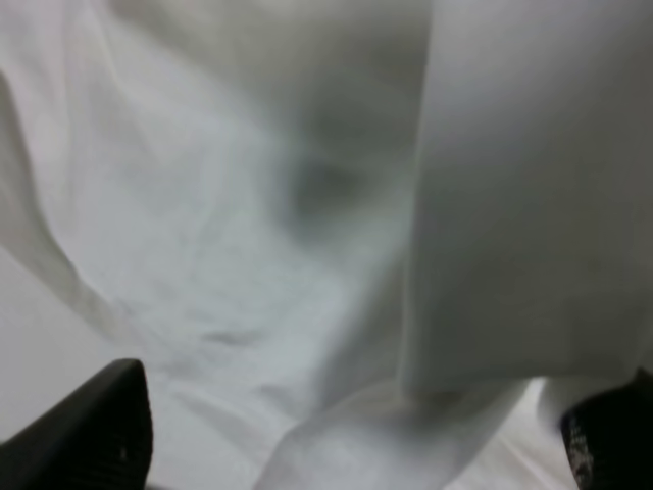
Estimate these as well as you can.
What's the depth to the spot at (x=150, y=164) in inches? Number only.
6.7
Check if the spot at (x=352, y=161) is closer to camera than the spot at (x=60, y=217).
yep
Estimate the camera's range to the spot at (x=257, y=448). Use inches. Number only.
7.6
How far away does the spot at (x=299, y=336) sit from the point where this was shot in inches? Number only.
6.8
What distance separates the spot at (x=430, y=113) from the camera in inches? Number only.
5.4
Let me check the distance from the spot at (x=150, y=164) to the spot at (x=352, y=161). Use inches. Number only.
2.2
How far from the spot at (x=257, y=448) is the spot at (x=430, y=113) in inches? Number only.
4.6
